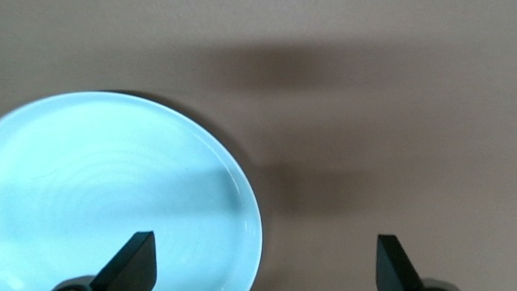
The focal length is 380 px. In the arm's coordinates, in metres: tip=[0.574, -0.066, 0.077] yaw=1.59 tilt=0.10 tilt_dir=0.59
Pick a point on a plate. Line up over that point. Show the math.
Plate: pixel (108, 202)
Going straight down, the gripper lands at: (269, 173)
Error right in the image: about -0.103 m
Error up in the image: about -0.017 m
Image right, in the arm's axes = (cos(yaw), sin(yaw)) = (cos(1.59), sin(1.59)) = (-0.019, 1.000)
Image up, in the arm's axes = (-sin(yaw), cos(yaw)) = (-1.000, -0.019)
Move = error right * image right + error up * image up = -0.103 * (-0.019, 1.000) + (-0.017) * (-1.000, -0.019) = (0.019, -0.103) m
Target = tip + move = (0.574, -0.066) + (0.019, -0.103) = (0.593, -0.169) m
Distance to move = sqrt(0.019^2 + (-0.103)^2) = 0.105 m
Lined up already (within 0.02 m)? 0.105 >= 0.02, so no
